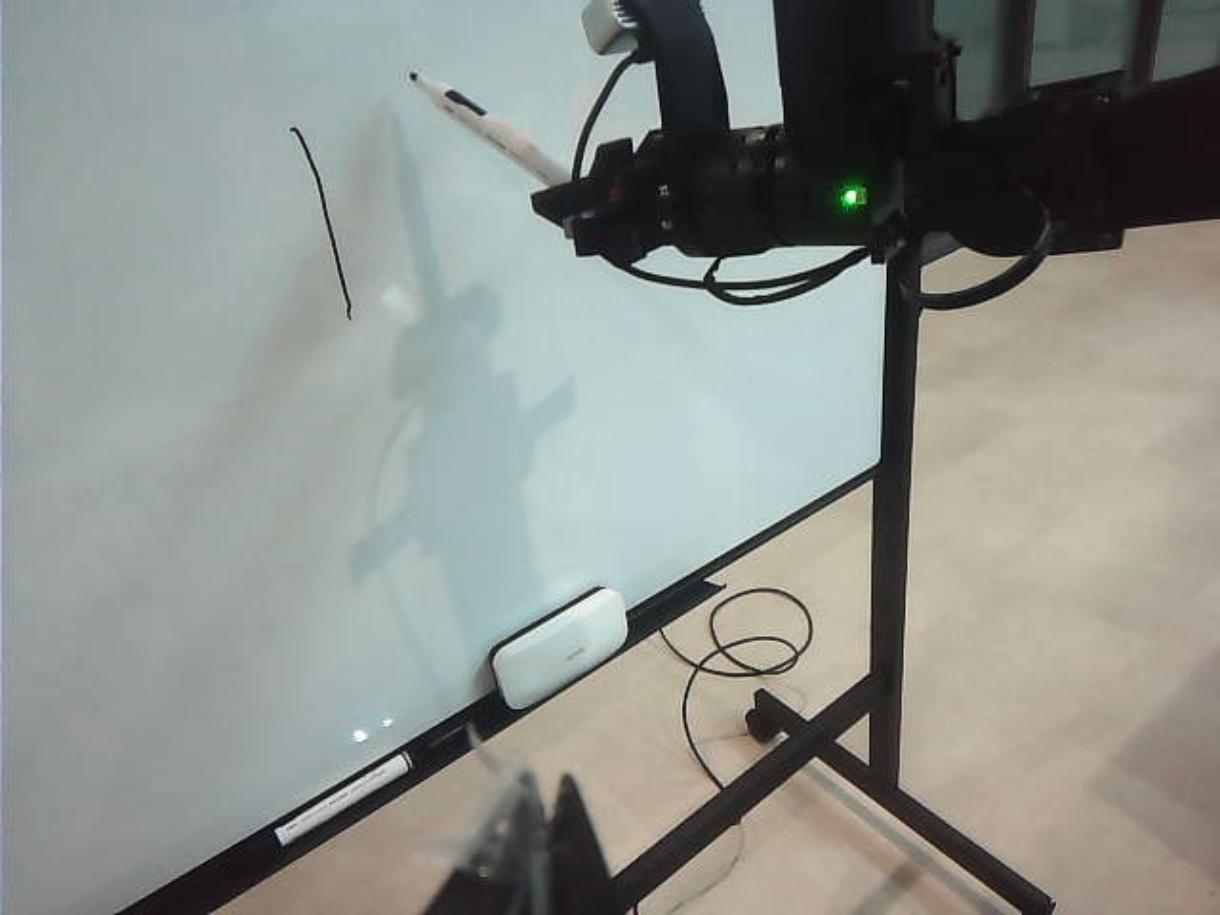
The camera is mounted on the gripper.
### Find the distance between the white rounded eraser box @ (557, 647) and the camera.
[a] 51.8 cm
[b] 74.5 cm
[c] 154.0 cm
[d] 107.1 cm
[b]

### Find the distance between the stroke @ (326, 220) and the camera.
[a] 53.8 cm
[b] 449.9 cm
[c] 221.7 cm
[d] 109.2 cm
[a]

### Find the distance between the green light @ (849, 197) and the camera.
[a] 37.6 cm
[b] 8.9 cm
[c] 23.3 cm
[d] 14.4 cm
[a]

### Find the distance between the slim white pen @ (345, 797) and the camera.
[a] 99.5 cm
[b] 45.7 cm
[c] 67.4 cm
[c]

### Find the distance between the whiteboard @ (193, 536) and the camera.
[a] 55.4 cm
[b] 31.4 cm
[a]

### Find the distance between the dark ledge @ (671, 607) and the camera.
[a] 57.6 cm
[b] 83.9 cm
[b]

